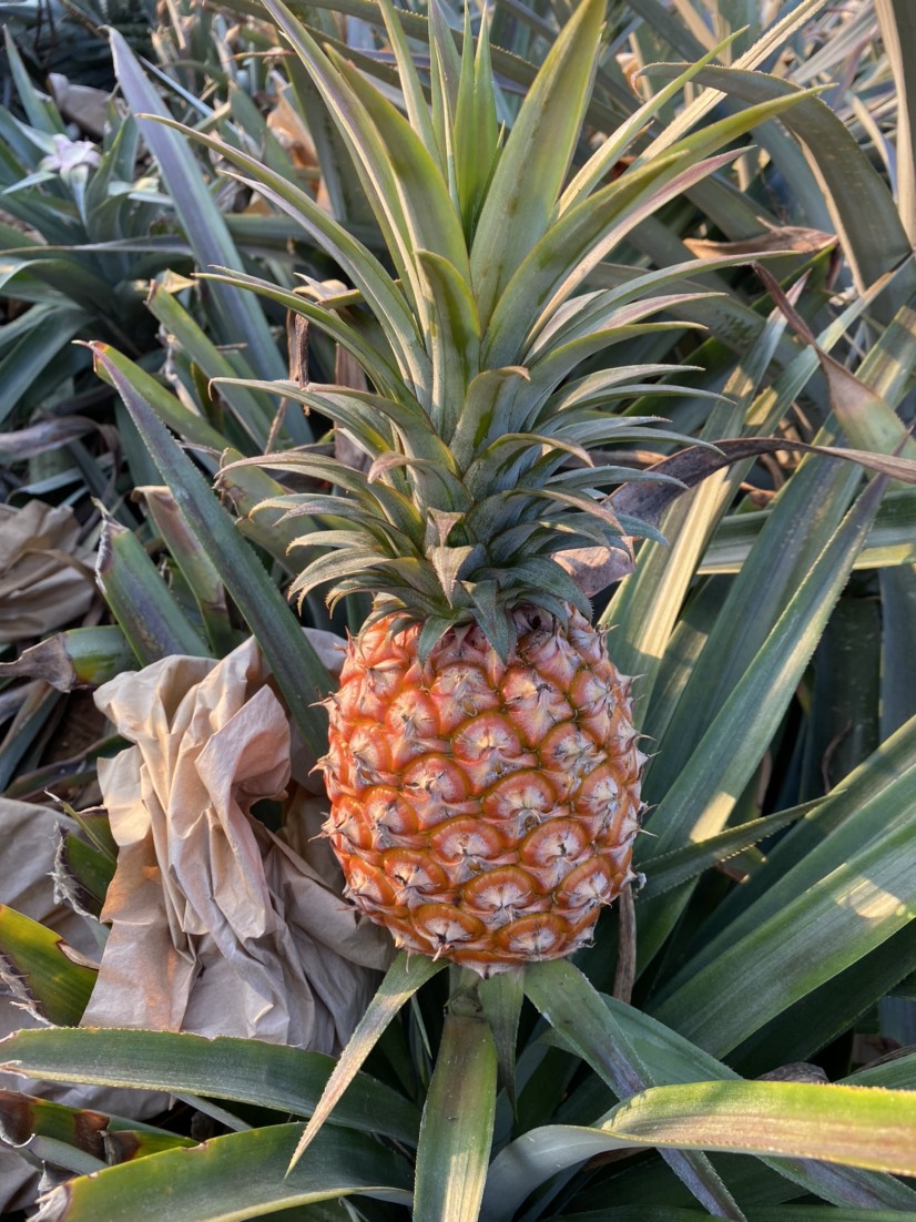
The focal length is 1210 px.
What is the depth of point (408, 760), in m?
0.47
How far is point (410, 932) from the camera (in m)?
0.50
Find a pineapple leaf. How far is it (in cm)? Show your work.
Position in the image: (755, 708)
Edges: (645, 954), (879, 477)
Size in the image = sqrt((879 - 645)^2 + (954 - 477)^2) = 531 px
Physical size ≈ 24.4 cm
Depth = focal length * physical size / size in the image = 1210 * 24.4 / 531 = 55.6 cm
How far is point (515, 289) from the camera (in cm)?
44.3
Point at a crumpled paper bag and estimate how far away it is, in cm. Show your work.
Position in the image: (222, 867)
Edges: (171, 659), (270, 1040)
Size in the image = sqrt((270 - 171)^2 + (1040 - 659)^2) = 394 px
Physical size ≈ 17.7 cm
Depth = focal length * physical size / size in the image = 1210 * 17.7 / 394 = 54.4 cm
